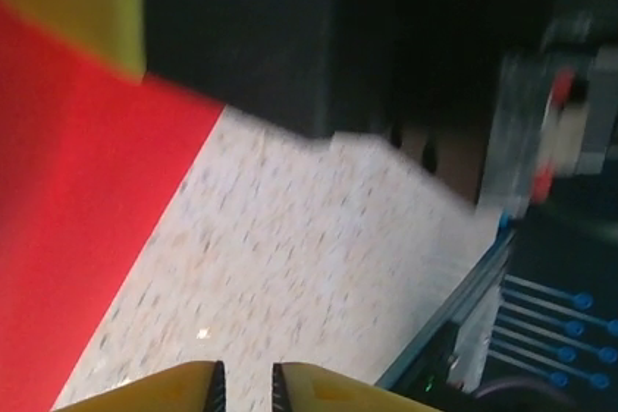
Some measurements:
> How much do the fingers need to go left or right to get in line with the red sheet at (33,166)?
left by 4.9 centimeters
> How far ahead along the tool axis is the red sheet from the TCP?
4.7 centimeters
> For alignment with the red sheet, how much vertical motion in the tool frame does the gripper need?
up by 1.7 centimeters
